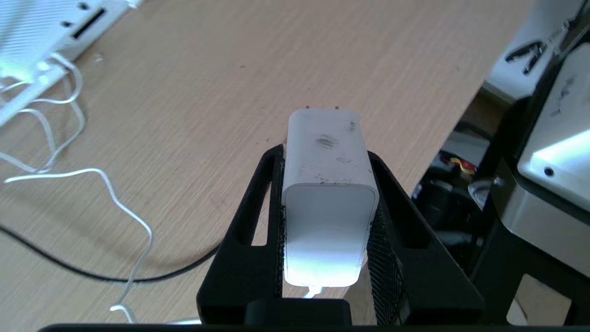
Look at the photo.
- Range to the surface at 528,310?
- 0.313 metres
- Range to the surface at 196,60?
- 0.366 metres
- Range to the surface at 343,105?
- 0.360 metres
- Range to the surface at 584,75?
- 0.336 metres
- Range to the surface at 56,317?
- 0.298 metres
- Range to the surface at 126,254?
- 0.314 metres
